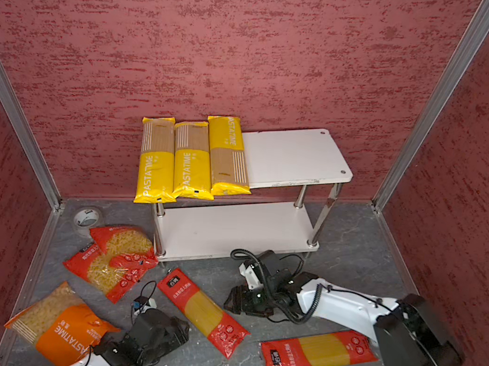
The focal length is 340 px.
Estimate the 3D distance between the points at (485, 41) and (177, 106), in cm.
77.3
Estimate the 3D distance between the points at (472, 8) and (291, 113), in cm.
45.9
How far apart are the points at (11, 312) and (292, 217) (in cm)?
92.0
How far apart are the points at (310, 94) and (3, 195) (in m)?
0.902
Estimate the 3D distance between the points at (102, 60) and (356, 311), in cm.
83.5
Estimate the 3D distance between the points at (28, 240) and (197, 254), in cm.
55.4
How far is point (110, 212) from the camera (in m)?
1.196
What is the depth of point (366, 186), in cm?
121.8
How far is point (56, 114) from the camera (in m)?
0.996
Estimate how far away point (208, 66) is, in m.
0.879
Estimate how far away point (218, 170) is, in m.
0.781
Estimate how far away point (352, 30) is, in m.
0.822
